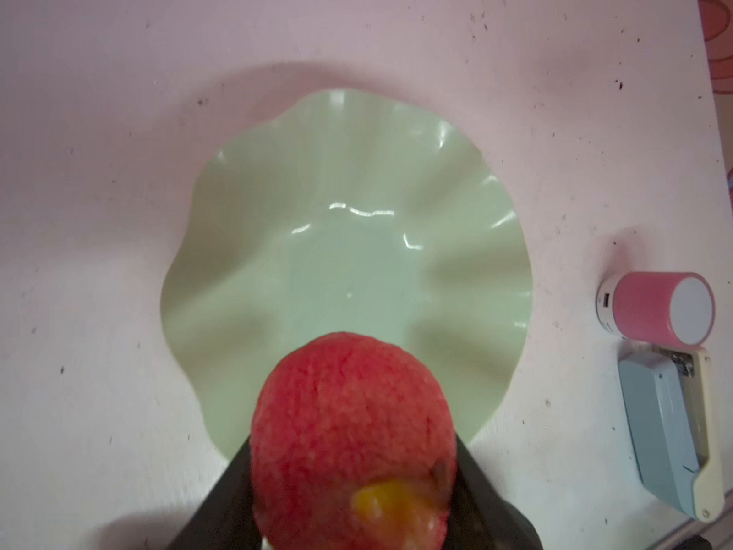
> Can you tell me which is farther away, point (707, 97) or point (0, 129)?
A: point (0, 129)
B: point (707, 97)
B
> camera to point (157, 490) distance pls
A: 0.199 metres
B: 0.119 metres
A
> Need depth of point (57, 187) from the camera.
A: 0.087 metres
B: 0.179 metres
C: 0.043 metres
B
